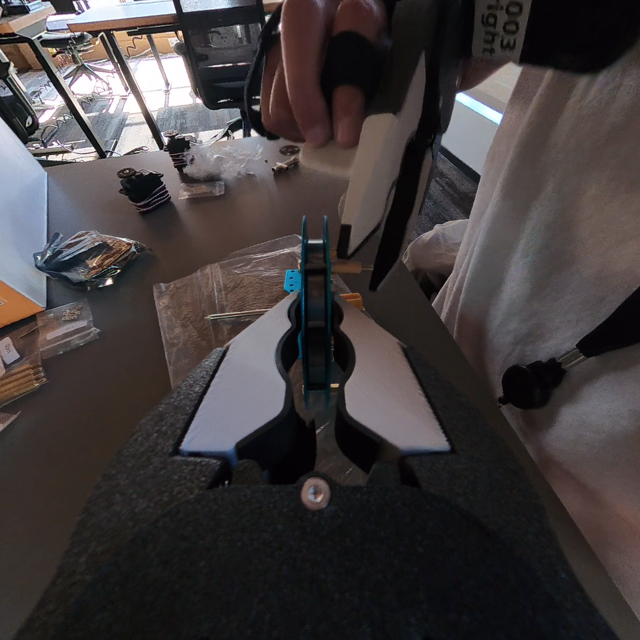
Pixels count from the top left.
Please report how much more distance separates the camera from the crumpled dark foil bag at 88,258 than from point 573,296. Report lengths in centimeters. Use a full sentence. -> Taking point 573,296 as the reference, the crumpled dark foil bag at 88,258 is farther away by 9.9 centimeters.
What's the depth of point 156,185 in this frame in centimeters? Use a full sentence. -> The z-distance from the camera to point 156,185 is 34.6 centimeters.
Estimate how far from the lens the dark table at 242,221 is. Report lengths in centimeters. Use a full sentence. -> The camera is separated from the dark table at 242,221 by 33.6 centimeters.
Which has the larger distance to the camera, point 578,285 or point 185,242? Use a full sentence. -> Comparing point 185,242 and point 578,285, the more distant object is point 185,242.
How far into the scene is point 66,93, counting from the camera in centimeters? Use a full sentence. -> The z-distance from the camera to point 66,93 is 175.6 centimeters.
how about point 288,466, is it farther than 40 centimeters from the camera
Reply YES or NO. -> NO
